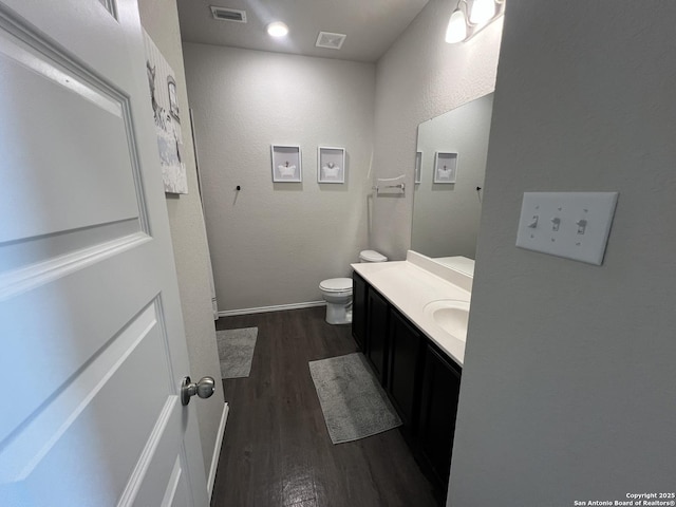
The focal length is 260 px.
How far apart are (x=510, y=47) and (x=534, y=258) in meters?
0.48

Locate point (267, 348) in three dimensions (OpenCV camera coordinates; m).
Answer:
(-0.65, 0.87, 2.44)

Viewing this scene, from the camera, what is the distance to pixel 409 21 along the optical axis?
2.08 metres

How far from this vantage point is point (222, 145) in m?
2.60

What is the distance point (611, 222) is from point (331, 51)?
112 inches

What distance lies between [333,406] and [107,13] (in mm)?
1975

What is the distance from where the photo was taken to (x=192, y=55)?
2.38 meters

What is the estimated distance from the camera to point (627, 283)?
0.44 metres

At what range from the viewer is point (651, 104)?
40cm

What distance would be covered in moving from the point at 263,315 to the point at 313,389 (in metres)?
1.35

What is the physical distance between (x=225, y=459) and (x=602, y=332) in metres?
1.73

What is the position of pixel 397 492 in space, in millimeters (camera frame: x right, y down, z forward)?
(288, 1153, 1275)

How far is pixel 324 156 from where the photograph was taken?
2848 mm

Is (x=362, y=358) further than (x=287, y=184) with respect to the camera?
No

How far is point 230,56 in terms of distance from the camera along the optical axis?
2.45 meters

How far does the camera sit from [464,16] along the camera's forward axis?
1.47 m

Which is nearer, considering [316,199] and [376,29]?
[376,29]

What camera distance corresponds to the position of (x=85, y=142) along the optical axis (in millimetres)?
386

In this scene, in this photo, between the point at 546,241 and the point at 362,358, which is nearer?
the point at 546,241

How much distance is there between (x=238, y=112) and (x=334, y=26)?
3.71ft

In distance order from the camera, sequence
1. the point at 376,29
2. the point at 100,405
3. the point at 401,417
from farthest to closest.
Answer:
1. the point at 376,29
2. the point at 401,417
3. the point at 100,405

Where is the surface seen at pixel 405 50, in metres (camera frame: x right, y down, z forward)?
(0.56, -1.69, 2.20)

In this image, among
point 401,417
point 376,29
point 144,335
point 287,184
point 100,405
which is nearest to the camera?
point 100,405
